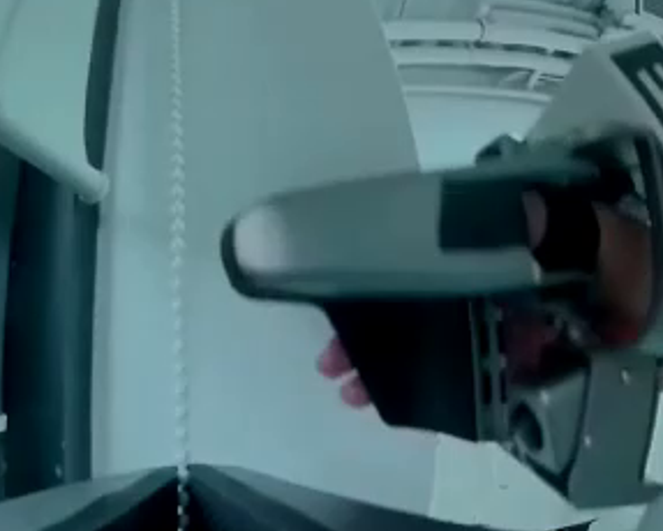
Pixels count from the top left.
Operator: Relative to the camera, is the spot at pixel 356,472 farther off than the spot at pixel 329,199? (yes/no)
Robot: yes
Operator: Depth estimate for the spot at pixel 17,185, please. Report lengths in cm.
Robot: 16.3 centimetres
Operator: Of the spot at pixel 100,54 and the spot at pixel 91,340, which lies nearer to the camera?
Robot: the spot at pixel 91,340
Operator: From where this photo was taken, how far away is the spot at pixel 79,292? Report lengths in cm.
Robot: 18.4 centimetres
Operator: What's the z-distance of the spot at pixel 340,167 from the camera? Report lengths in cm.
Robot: 24.3 centimetres
